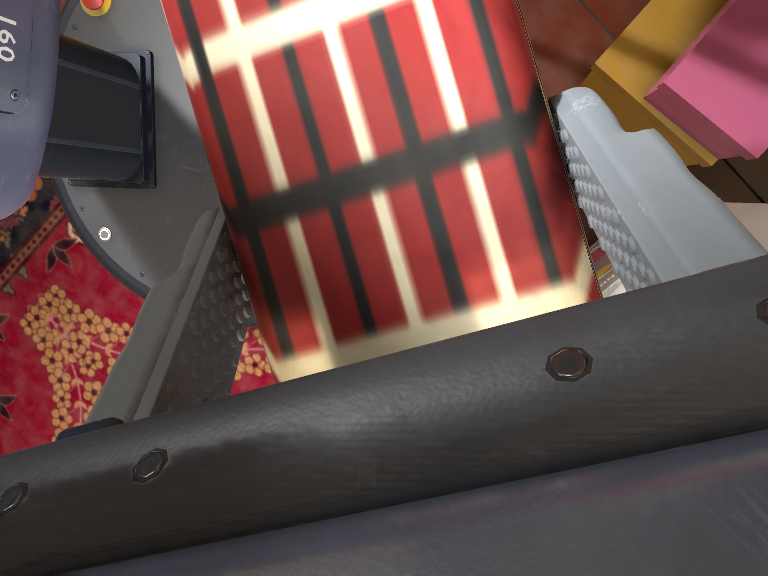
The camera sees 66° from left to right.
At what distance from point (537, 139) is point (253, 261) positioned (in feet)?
0.23

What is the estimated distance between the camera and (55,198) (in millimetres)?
1148

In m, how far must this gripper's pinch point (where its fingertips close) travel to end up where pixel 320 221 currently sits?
0.03

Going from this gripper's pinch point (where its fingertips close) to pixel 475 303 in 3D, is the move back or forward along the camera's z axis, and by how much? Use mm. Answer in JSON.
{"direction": "back", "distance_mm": 27}

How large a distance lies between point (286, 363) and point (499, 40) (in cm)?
8.5

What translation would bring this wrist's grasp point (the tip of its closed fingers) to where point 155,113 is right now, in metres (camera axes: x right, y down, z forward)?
(-0.322, -0.217, 0.668)

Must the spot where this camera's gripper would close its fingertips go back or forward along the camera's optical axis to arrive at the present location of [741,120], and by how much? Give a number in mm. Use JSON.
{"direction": "forward", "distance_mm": 477}

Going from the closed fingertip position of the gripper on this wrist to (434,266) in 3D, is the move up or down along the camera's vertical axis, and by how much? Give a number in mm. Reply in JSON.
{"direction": "down", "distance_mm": 22}

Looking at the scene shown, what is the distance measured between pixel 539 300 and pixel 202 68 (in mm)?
92

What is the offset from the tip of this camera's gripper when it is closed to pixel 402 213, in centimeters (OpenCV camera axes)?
(0.2, 1.1, -2.6)

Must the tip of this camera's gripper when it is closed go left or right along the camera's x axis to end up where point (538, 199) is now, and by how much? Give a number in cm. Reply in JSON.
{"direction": "right", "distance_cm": 3.0}

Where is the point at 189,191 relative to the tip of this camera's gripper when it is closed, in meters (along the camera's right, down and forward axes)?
(-0.278, -0.110, 0.677)

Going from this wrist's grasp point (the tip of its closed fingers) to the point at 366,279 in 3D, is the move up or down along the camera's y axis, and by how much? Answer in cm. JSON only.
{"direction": "down", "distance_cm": 2.5}

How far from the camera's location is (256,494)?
62 mm

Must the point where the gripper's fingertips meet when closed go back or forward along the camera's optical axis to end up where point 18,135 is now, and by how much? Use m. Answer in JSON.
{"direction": "forward", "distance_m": 0.097}

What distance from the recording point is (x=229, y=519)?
0.200 ft

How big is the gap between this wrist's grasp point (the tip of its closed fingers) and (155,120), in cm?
77.2

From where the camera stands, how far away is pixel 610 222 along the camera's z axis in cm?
10.5

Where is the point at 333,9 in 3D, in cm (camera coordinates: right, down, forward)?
(-1.1, -6.0, 12.7)

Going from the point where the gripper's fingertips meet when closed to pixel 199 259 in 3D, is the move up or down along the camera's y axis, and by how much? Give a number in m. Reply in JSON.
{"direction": "down", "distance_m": 0.020}
